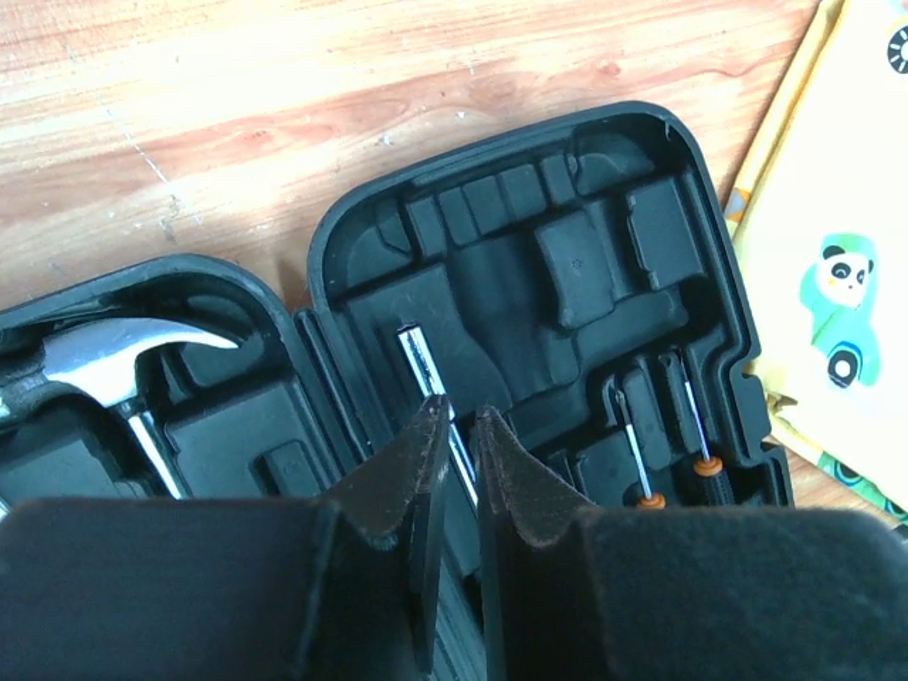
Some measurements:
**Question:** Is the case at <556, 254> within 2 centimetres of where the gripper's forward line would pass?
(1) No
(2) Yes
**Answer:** 1

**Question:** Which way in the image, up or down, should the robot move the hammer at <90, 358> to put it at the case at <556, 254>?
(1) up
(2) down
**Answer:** 1

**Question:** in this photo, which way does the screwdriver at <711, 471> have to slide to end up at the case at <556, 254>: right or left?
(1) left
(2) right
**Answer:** 1

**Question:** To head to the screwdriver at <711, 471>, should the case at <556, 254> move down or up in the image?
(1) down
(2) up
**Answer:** 1

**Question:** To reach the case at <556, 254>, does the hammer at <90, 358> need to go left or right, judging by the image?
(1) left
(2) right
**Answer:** 2

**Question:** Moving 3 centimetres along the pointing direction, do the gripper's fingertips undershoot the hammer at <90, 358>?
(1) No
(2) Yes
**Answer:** 1

